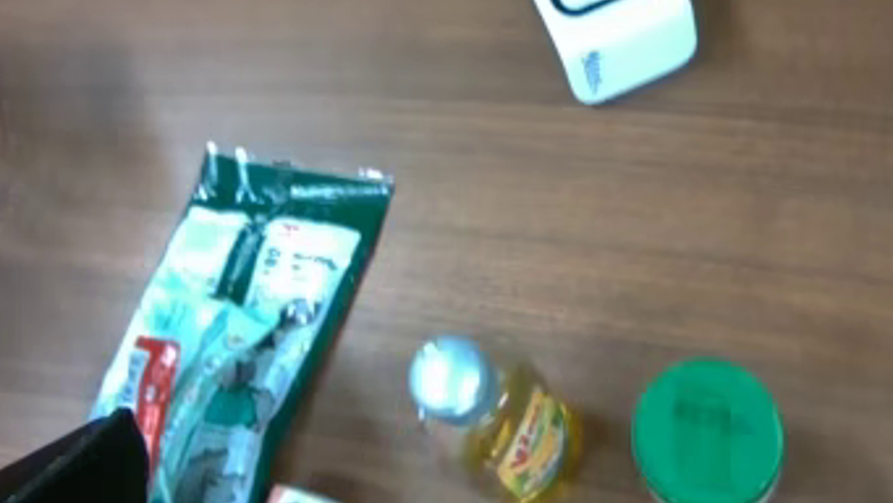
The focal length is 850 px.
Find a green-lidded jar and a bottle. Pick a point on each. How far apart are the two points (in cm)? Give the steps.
Green-lidded jar: pixel (705, 415), depth ≈ 37.4 cm
Bottle: pixel (501, 425), depth ≈ 34.7 cm
Gap across the image ≈ 8.9 cm
Depth gap = 37.4 - 34.7 = 2.7 cm
Distance = √(gap across the image² + depth gap²) = √(8.9² + 2.7²) = 9.3 cm
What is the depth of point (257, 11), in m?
0.67
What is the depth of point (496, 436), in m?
0.35
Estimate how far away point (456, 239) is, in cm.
53.6
